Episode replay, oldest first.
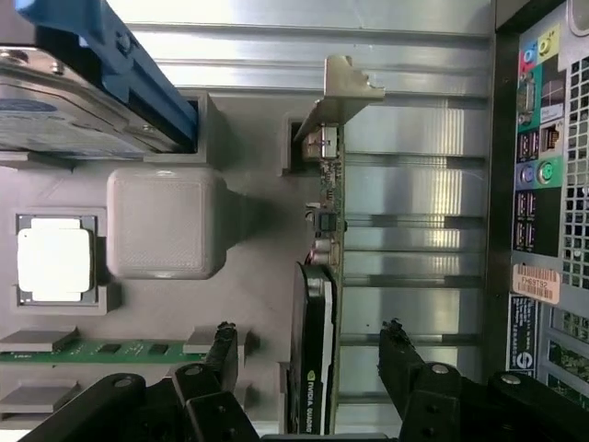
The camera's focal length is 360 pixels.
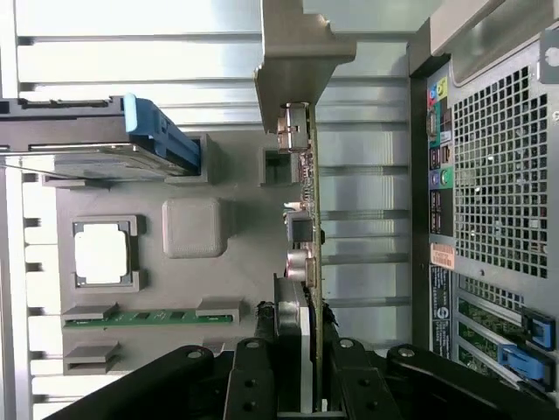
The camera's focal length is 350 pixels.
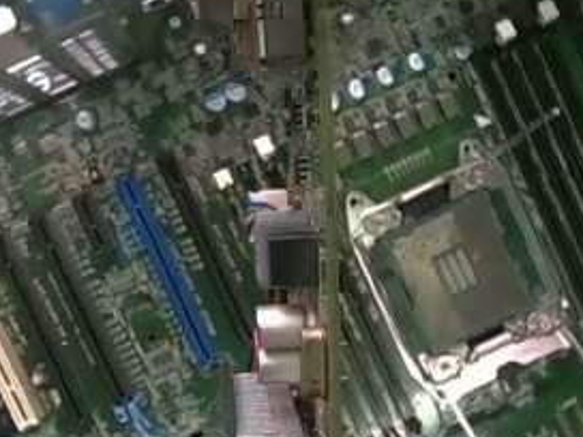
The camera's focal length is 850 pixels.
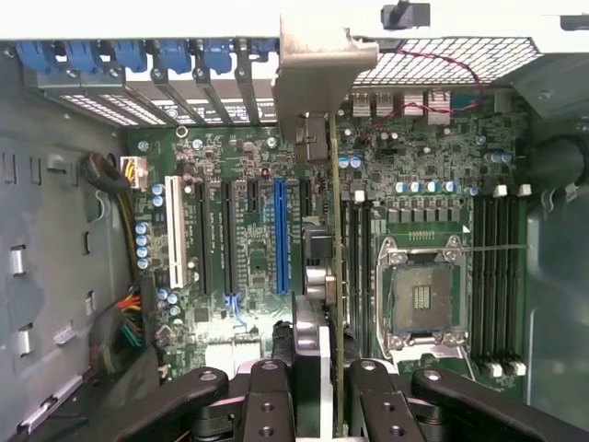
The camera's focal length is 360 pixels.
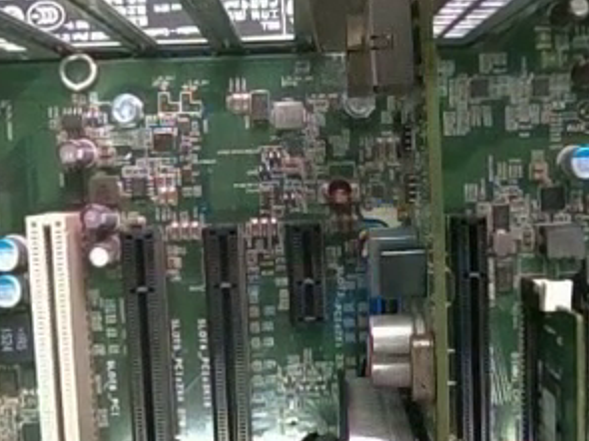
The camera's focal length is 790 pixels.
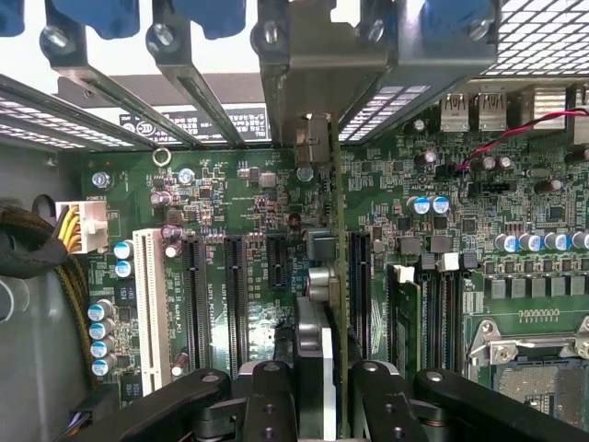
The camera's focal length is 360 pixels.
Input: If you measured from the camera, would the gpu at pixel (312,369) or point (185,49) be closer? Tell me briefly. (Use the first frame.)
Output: The gpu at pixel (312,369).
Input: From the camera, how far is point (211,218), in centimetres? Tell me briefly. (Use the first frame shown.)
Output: Its depth is about 9.2 cm.
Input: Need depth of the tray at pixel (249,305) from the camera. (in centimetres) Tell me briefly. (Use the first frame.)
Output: Approximately 23.3 cm.
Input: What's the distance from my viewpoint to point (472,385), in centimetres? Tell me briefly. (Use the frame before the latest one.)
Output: Approximately 19.9 cm.
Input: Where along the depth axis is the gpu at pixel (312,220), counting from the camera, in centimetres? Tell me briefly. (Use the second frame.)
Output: Close to 12.6 cm.
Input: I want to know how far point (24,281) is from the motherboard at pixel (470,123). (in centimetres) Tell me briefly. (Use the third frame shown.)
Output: That's roughly 20.7 cm.
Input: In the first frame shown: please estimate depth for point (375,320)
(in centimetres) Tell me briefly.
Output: Roughly 23.9 cm.
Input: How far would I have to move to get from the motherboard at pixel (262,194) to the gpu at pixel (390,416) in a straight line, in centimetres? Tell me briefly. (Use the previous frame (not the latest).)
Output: My estimate is 8.5 cm.
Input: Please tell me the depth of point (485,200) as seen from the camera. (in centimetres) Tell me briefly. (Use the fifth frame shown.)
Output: The depth is 20.0 cm.
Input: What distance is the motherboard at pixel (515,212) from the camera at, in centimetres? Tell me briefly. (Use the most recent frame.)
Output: Close to 18.4 cm.
